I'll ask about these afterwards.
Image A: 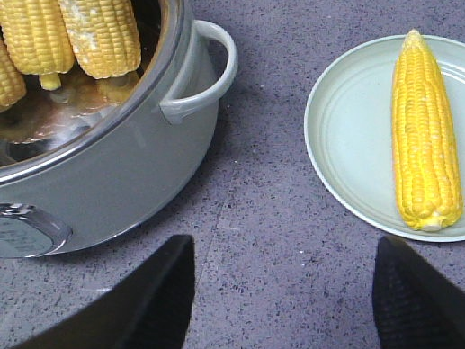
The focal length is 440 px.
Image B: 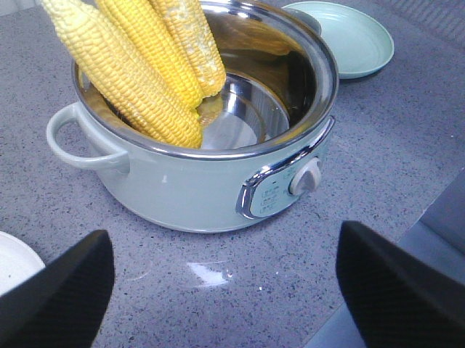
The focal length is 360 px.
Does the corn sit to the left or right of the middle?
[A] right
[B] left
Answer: B
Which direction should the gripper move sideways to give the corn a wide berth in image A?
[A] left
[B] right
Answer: A
